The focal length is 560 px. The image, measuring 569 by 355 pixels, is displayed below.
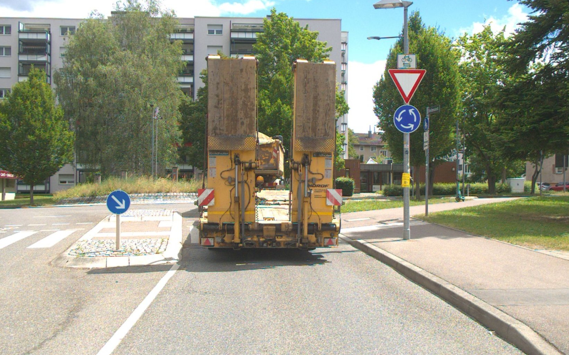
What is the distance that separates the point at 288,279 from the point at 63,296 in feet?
10.5

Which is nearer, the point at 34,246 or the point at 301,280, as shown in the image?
the point at 301,280

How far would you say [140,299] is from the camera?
7032 mm

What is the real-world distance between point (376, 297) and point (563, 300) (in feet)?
7.19

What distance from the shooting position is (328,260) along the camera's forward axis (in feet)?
33.4

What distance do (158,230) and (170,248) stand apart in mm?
4650

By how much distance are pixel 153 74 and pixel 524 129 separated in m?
44.7

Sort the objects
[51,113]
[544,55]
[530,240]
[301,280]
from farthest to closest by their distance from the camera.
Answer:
[51,113] → [544,55] → [530,240] → [301,280]

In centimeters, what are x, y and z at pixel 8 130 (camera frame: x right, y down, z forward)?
(-2134, -351, 4355)

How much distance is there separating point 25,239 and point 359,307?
10.3 meters

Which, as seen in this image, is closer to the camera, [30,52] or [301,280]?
[301,280]

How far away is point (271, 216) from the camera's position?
1035cm

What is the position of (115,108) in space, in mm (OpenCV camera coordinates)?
(-15640, -6123, 52106)

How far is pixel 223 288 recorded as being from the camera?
314 inches

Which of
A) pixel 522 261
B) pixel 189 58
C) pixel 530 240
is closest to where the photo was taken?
pixel 522 261

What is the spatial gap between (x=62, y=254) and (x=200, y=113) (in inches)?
1740

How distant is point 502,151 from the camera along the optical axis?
17.0 meters

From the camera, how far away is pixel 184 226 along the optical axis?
16.8m

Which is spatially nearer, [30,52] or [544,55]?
[544,55]

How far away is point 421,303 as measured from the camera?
7.05 m

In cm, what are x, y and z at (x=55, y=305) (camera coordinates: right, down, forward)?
(-274, 147, 677)

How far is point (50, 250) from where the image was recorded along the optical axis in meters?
11.8

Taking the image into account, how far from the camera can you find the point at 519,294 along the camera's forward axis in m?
6.68
